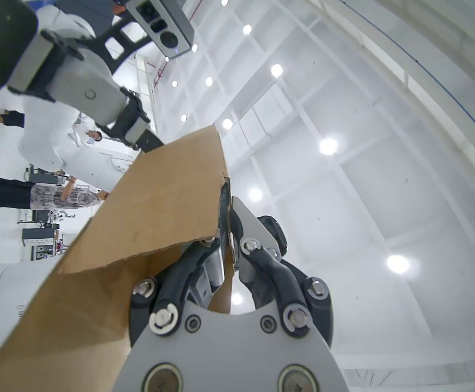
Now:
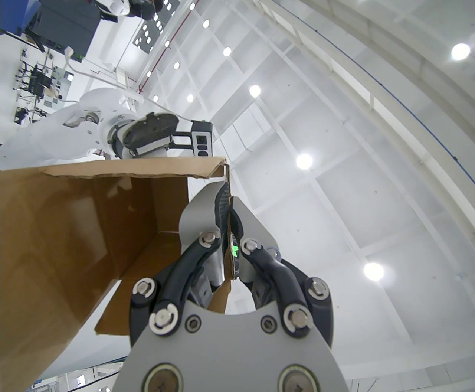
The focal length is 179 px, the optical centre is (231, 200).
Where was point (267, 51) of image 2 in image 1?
[290, 26]
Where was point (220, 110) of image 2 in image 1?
[240, 93]
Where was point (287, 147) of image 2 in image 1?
[310, 130]
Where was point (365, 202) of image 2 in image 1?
[394, 191]
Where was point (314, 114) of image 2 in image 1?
[341, 94]
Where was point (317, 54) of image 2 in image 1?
[345, 28]
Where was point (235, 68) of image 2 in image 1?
[255, 47]
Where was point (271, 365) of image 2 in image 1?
on the gripper
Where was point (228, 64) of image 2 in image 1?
[248, 43]
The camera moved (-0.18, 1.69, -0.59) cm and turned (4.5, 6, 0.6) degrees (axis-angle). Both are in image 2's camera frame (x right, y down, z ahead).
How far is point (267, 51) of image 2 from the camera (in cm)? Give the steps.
Match in image 1: (290, 26)
Lens distortion: too large to triangulate
Estimated depth ≈ 533.4 cm
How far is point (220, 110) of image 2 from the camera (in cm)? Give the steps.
Match in image 1: (240, 93)
Lens distortion: small
Corrected for the turn = (240, 93) rotated by (-4.5, -6, -0.6) degrees = (220, 111)
Disparity in y = 111 - 110 = 1 px, too small to triangulate
Estimated depth ≈ 609.1 cm
